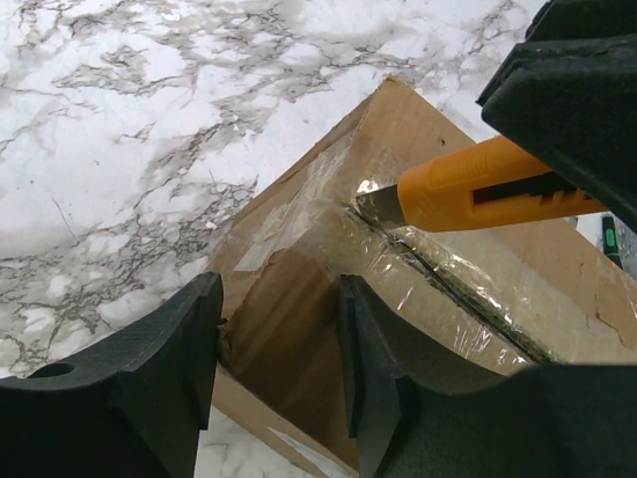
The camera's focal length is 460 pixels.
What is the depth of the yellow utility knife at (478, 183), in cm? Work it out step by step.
Physical span ≈ 2.2 cm
Edges: (473, 145), (484, 228)
Span in the image = √((484 − 473)² + (228 − 145)²) = 84 px
Depth = focal length × physical span / span in the image = 460 × 2.2 / 84 = 12.0 cm
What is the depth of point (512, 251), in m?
0.181
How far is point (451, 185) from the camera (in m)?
0.122
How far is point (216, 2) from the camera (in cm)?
39.7
